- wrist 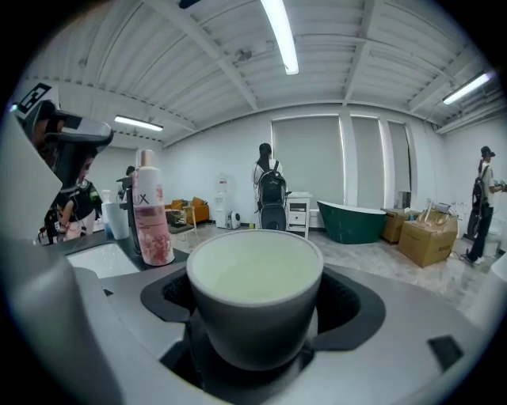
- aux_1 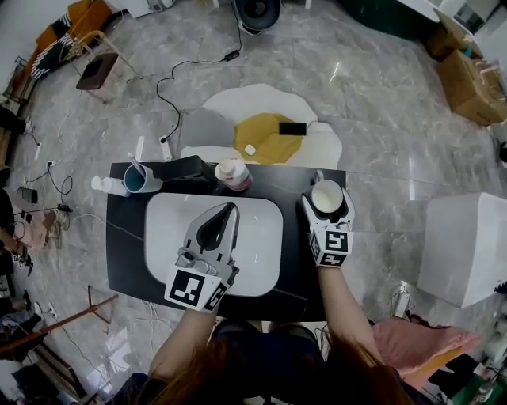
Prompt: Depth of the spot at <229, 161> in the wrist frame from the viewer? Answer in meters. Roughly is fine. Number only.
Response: 4.5

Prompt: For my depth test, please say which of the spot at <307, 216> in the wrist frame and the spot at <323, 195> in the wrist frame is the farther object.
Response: spot at <323, 195> in the wrist frame

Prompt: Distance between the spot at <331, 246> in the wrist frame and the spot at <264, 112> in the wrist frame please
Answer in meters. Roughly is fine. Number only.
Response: 4.8

